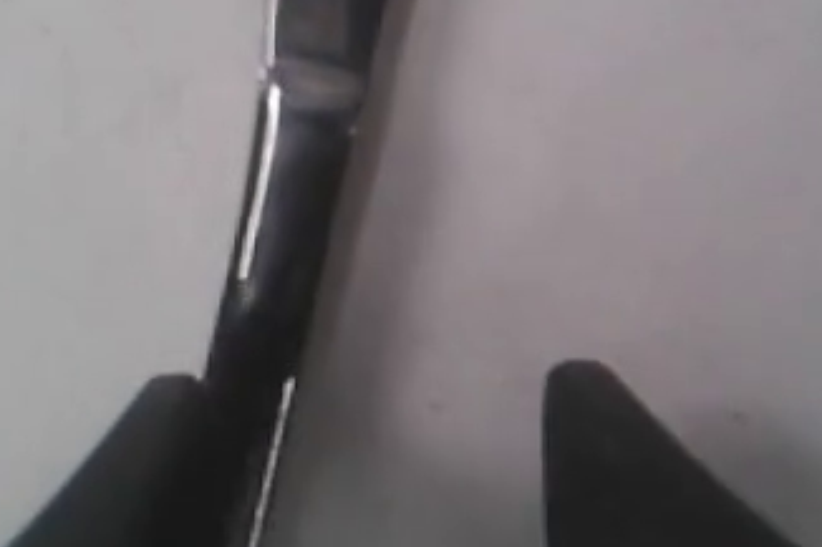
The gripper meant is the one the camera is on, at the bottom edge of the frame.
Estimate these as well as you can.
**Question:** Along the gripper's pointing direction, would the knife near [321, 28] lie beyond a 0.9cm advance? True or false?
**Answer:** True

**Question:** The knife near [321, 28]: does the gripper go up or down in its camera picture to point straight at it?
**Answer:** up

